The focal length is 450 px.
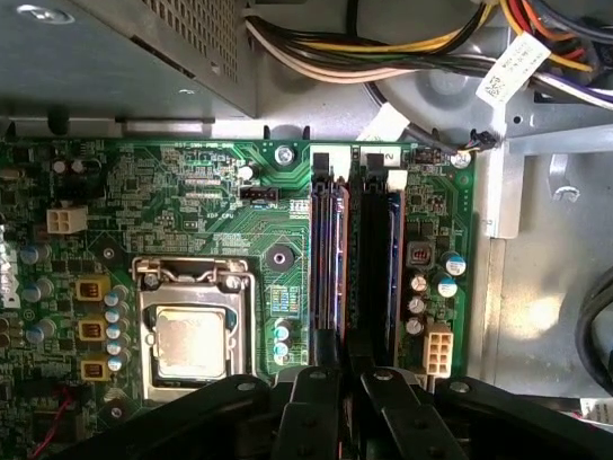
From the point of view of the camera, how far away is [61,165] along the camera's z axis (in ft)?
0.58

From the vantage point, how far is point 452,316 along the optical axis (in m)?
0.19

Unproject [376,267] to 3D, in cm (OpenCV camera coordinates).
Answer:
(2.7, 1.5, 17.4)

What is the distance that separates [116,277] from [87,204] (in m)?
0.03

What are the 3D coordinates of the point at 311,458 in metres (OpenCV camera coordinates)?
(0.001, 0.039, 0.077)

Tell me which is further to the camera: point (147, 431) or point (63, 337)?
point (63, 337)

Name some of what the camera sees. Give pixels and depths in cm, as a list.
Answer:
- processor socket (188, 338): 19.4 cm
- green board (204, 205): 18.9 cm

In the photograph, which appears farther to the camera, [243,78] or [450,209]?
[450,209]

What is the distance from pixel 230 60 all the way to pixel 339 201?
65mm

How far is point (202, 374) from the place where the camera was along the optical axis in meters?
0.20

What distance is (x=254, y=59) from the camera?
0.18 meters

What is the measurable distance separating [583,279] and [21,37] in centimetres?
22.5

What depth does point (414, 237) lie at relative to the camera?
0.19 metres

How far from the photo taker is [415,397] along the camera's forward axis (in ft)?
0.34

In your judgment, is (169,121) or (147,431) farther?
(169,121)

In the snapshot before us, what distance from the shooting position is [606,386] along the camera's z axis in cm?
19.7

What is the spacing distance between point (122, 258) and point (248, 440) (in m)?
0.12

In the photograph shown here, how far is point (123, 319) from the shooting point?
19.6 centimetres
